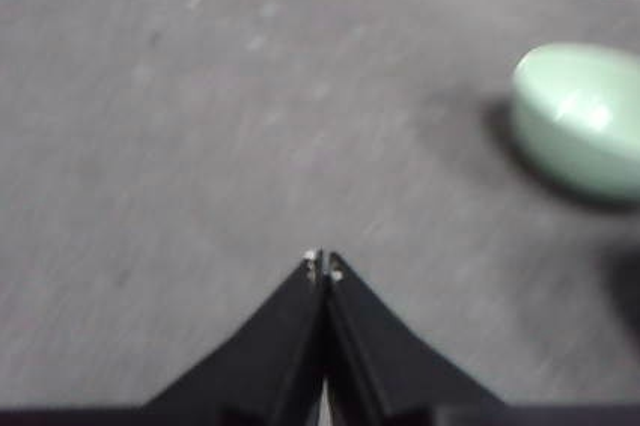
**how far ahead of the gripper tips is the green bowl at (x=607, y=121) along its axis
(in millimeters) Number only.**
354

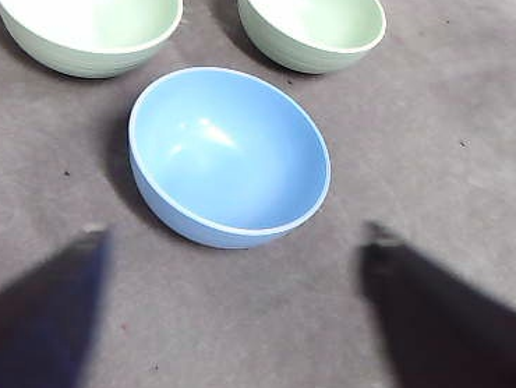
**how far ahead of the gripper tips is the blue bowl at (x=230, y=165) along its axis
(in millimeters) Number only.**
307

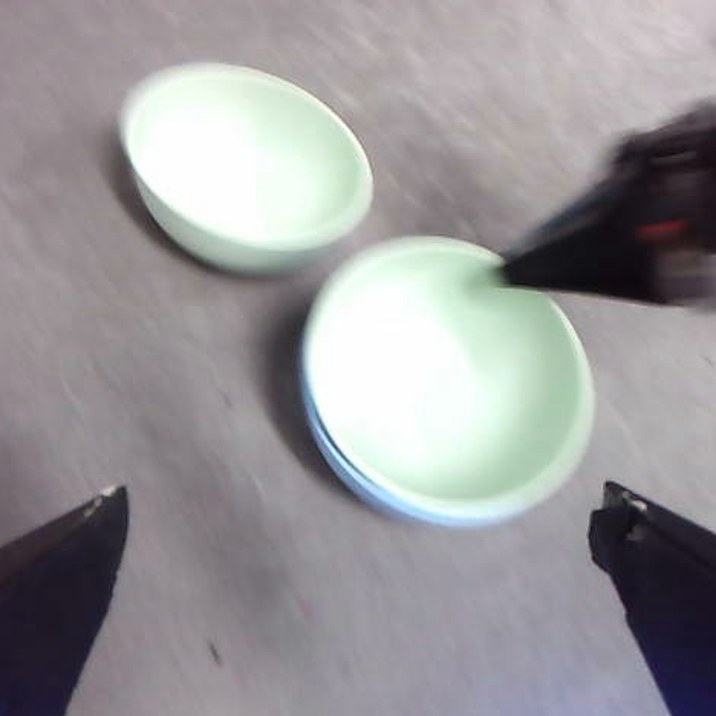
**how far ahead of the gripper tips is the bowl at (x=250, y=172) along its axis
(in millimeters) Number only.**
361

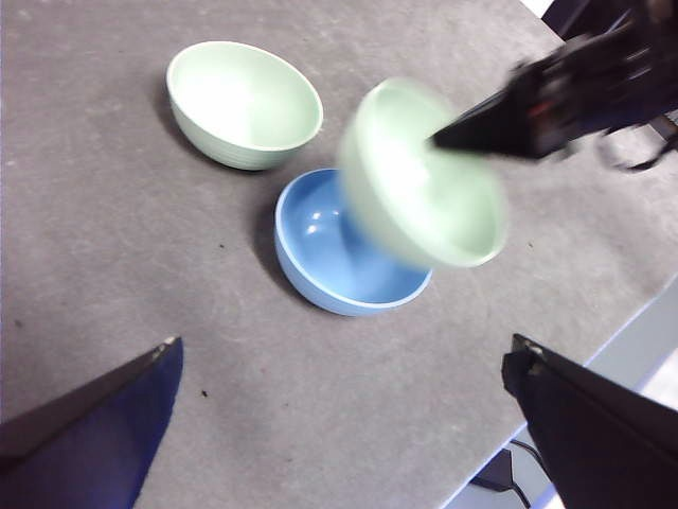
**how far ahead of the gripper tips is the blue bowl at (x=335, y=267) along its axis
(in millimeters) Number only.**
277

